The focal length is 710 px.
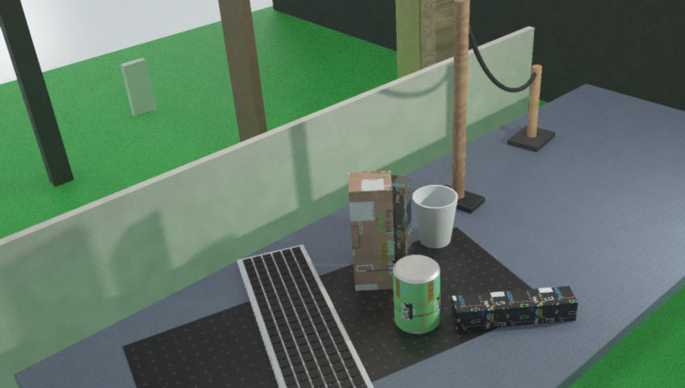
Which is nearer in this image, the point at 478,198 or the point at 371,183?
the point at 371,183

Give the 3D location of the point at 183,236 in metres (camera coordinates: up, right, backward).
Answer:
(-0.089, -0.334, -1.489)

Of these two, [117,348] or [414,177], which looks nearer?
[117,348]

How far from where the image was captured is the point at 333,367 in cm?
107.0

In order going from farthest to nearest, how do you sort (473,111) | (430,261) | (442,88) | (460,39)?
(473,111), (442,88), (460,39), (430,261)

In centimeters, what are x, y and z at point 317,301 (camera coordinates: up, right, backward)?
(-18.4, -4.2, -120.5)

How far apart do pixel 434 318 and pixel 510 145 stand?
26.73 inches

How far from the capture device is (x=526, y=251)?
4.319ft

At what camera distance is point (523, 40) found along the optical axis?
6.675 feet

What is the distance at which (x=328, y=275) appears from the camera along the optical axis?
1.294 m

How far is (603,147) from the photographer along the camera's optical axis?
1645 millimetres

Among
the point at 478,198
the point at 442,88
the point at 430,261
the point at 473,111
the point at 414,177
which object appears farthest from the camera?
the point at 473,111

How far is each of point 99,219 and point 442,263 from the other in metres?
0.652

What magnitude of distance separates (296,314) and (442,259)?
11.90 inches

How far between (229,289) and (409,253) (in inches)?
13.31

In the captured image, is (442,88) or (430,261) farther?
(442,88)

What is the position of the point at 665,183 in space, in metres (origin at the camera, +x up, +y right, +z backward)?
(0.023, 0.681, -1.492)

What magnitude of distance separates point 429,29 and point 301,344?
1.609 metres

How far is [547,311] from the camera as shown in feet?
3.714

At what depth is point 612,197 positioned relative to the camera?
57.36 inches

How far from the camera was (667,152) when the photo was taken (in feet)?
5.265

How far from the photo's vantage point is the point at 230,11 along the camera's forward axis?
280.9 cm

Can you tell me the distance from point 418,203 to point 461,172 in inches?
6.94
